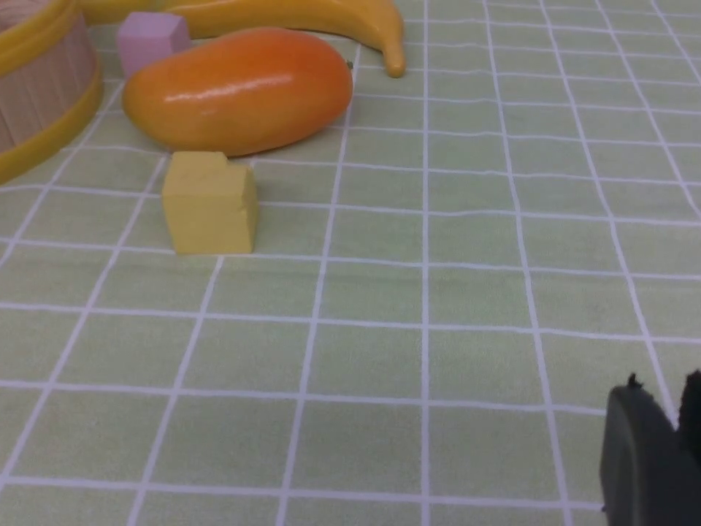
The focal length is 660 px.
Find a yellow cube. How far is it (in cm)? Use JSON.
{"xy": [209, 202], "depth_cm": 29.6}
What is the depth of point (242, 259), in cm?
31.6
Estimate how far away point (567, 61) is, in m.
0.48
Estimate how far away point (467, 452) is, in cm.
24.6
